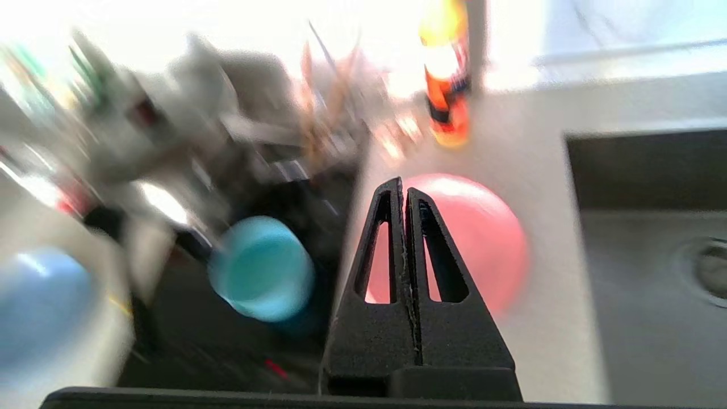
Checking the spot at (x=566, y=196) against the spot at (x=398, y=101), the farther from the camera turns out to be the spot at (x=398, y=101).
The teal bowl near (x=261, y=268) is at a depth of 48.7 cm.
The spot at (x=25, y=309) sits 54.3 cm from the camera.
For the spot at (x=291, y=341) versus the spot at (x=560, y=78), closer to the camera is the spot at (x=291, y=341).
Along the camera's viewing axis, the spot at (x=602, y=172) is 57.7 cm out.
The distance between the lens and the spot at (x=180, y=229) is 56.6 cm.
